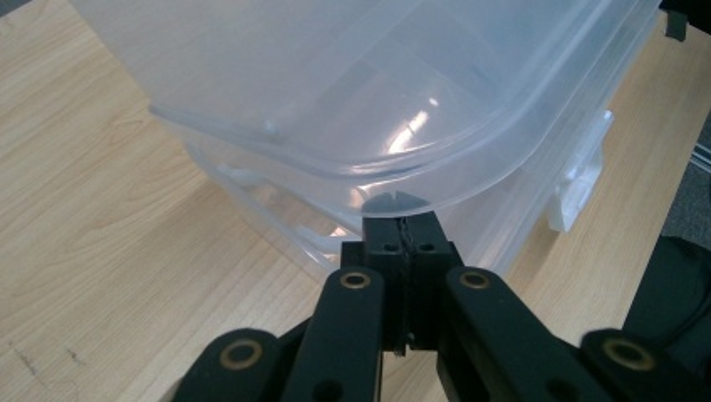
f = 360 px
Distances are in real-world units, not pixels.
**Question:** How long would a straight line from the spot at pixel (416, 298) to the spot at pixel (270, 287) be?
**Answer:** 20.3 cm

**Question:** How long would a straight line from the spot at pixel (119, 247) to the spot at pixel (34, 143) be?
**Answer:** 12.6 cm

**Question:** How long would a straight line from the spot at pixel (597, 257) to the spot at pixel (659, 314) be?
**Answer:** 10.9 cm

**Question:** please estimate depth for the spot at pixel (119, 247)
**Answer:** 27.0 cm

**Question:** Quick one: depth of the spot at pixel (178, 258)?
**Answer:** 27.0 cm

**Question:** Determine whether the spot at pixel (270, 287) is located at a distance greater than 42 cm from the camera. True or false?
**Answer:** false

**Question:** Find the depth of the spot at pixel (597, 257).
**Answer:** 29.1 cm

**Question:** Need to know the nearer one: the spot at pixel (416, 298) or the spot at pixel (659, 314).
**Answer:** the spot at pixel (416, 298)

